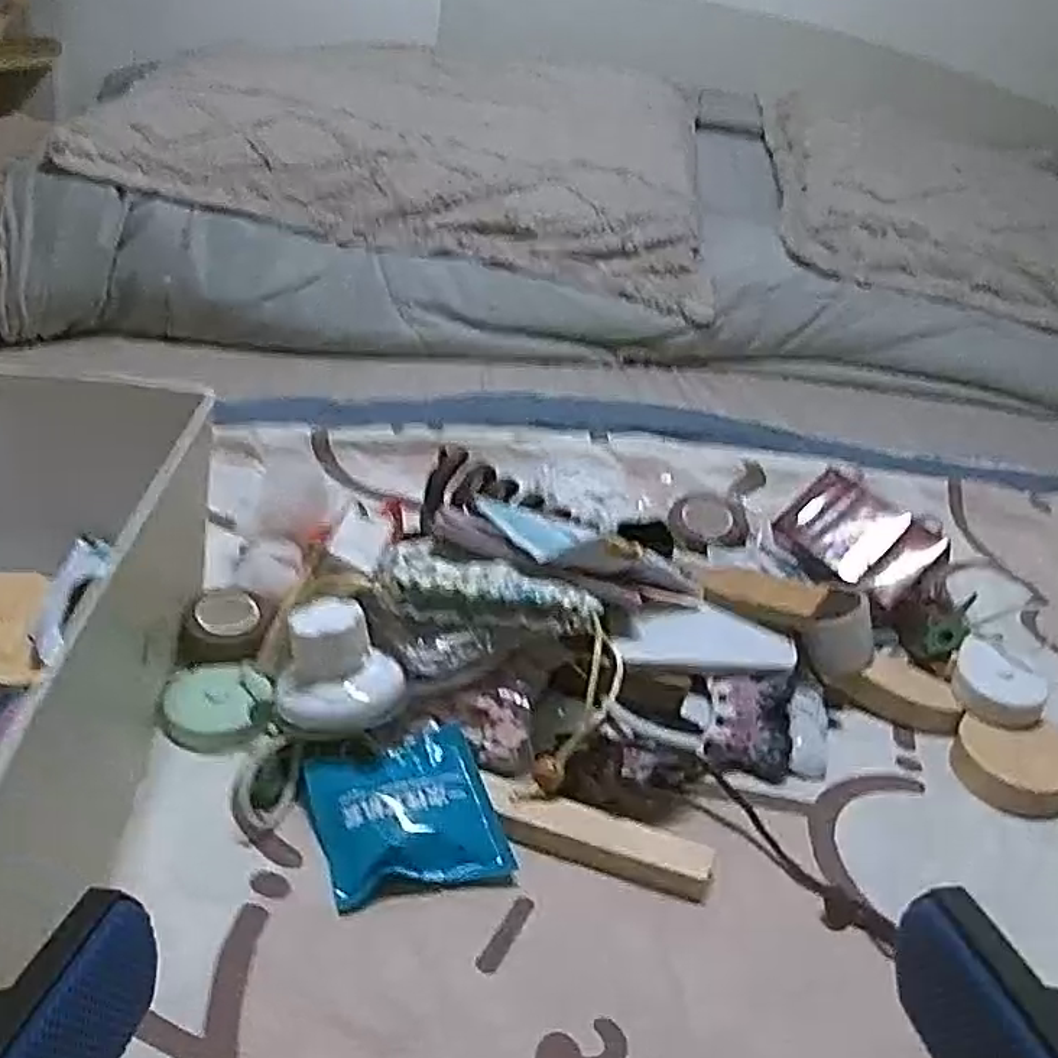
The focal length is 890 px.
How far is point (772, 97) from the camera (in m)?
1.038
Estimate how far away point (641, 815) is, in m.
0.340
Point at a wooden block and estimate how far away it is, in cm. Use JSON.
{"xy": [635, 852], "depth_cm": 31.0}
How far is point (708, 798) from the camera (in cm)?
35.1
